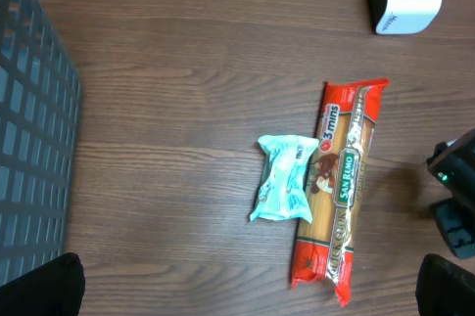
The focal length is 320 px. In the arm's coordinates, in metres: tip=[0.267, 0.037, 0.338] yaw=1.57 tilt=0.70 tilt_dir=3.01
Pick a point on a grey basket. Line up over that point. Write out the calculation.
Grey basket: at (5, 90)
Where the gripper would land: (216, 243)
Gap right in the image ~ -0.178 m
Gap up in the image ~ 0.122 m
Image right, in the arm's axes = (cos(yaw), sin(yaw)) = (cos(1.57), sin(1.57)) = (0.001, 1.000)
Image up, in the arm's axes = (-sin(yaw), cos(yaw)) = (-1.000, 0.001)
Move = gap right * image right + gap up * image up = -0.178 * (0.001, 1.000) + 0.122 * (-1.000, 0.001) = (-0.122, -0.178) m
New position = tip + move = (0.267, 0.037) + (-0.122, -0.178) = (0.145, -0.141) m
Distance to move = sqrt((-0.122)**2 + (-0.178)**2) = 0.216 m
Lined up to begin with (within 0.02 m)? 0.216 >= 0.02, so no
